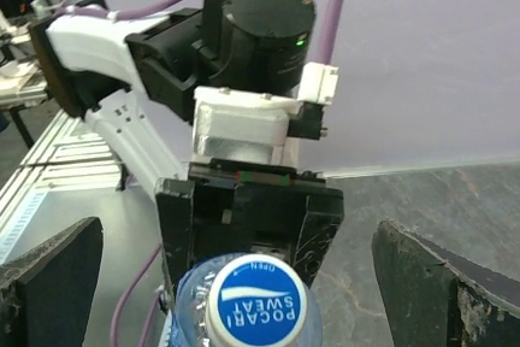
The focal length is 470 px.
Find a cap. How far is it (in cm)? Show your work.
Pixel: (258, 300)
Opposite edges: (210, 297), (303, 321)
Apparent size = √((303 - 210)² + (321 - 297)²) = 96 px
Real size ≈ 2.8 cm
Distance = focal length × real size / apparent size = 470 × 2.8 / 96 = 13.7 cm
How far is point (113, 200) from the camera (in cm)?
90.3
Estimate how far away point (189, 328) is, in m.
0.176
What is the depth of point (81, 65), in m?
0.494
